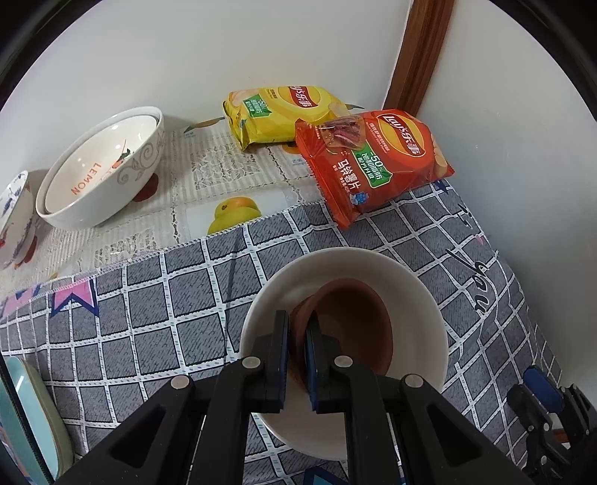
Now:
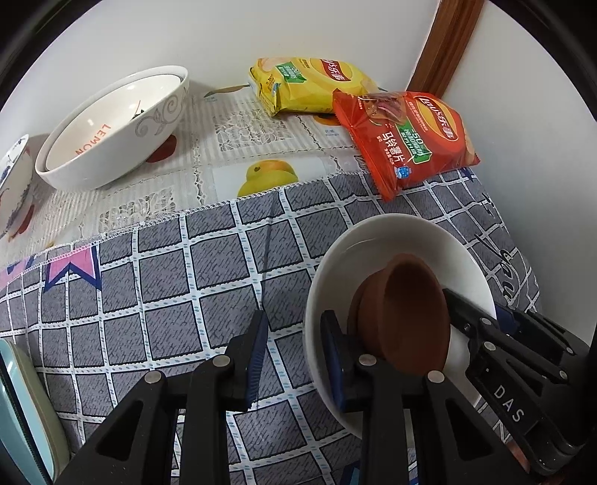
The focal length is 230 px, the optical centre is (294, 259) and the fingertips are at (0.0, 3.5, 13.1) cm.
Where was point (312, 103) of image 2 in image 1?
[278, 134]
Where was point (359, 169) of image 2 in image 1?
[321, 197]
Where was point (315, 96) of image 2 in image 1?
[281, 127]
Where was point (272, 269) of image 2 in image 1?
[236, 298]
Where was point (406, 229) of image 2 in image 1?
[346, 258]
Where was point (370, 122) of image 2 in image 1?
[327, 152]
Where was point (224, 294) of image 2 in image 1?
[195, 321]
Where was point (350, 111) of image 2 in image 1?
[310, 141]
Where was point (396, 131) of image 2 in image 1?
[352, 158]
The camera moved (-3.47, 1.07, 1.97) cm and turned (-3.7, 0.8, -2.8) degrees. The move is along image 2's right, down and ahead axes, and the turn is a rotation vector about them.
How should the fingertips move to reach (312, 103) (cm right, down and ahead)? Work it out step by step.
Same point in image 1: (278, 134)
Lens distortion: too large to triangulate
Depth by eye ~ 21.5 cm
Right of the camera ~ 2.0 cm
Down from the camera ~ -17.6 cm
Offset = (right, down, depth) - fingertips = (2.0, -17.6, 21.5) - (0.0, 3.5, 13.1) = (2.0, -21.1, 8.4) cm
Between the fingers? no
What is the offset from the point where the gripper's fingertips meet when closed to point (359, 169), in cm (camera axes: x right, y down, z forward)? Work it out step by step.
Same point in image 1: (321, 197)
Lens distortion: too large to triangulate
Depth by eye ~ 20.1 cm
Right of the camera ~ 6.2 cm
Down from the camera ~ -8.6 cm
Offset = (right, down, depth) - fingertips = (6.2, -8.6, 20.1) - (0.0, 3.5, 13.1) = (6.2, -12.1, 7.0) cm
Between the fingers? no
